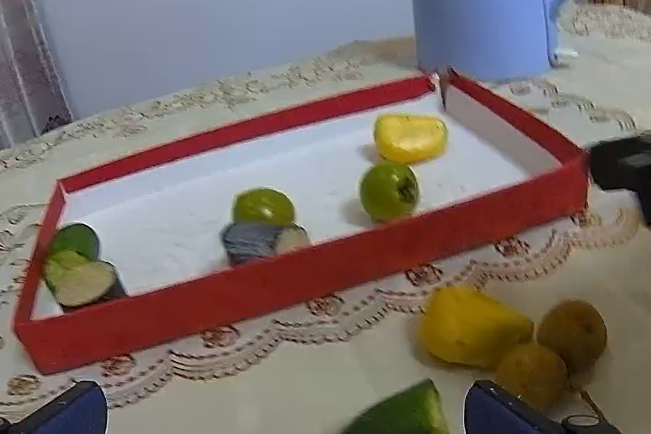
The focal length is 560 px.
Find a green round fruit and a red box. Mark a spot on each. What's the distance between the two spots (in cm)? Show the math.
Green round fruit: at (389, 190), depth ≈ 30.0 cm
Red box: at (93, 333), depth ≈ 25.4 cm
Gap across the image ≈ 16.4 cm
Depth gap = 30.0 − 25.4 = 4.6 cm
Straight-line distance = √(gap across the image² + depth gap²) = √(16.4² + 4.6²) = 17.0 cm
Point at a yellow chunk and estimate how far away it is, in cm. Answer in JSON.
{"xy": [406, 139], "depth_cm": 36.5}
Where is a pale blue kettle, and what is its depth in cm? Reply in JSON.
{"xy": [485, 7], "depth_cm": 47.9}
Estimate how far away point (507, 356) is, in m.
0.19
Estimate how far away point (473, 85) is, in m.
0.39
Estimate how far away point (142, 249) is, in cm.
34.5
